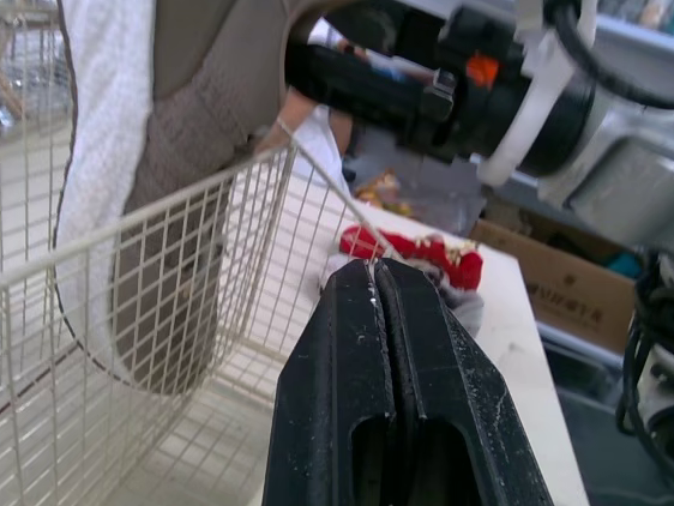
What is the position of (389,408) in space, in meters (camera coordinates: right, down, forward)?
(0.006, 0.019, 0.059)

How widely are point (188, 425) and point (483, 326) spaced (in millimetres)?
361

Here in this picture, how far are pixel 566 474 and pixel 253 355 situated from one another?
10.54 inches

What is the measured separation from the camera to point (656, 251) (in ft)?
0.723

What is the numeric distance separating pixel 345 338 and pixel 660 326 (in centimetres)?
24.6

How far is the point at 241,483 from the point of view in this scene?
11.15 inches

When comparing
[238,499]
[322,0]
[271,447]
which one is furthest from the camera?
[238,499]

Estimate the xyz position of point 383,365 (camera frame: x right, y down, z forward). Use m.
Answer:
(0.006, 0.015, 0.063)

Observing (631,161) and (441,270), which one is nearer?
(631,161)

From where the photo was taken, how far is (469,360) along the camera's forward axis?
6.6 centimetres

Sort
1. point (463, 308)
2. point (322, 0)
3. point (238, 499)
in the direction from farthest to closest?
point (463, 308), point (238, 499), point (322, 0)

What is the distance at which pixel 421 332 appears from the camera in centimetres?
6.8

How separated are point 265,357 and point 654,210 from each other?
265 millimetres

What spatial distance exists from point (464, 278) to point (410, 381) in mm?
490

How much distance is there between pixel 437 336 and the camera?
0.068 m

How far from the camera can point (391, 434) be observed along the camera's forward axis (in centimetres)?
5.9

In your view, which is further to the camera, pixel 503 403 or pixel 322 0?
pixel 322 0

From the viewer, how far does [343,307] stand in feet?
0.237

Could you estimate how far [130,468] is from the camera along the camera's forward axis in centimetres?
26.5

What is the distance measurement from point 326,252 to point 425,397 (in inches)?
19.83

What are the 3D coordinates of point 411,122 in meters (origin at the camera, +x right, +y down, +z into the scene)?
(0.027, -0.048, 0.172)

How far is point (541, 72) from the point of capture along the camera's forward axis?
17.4cm
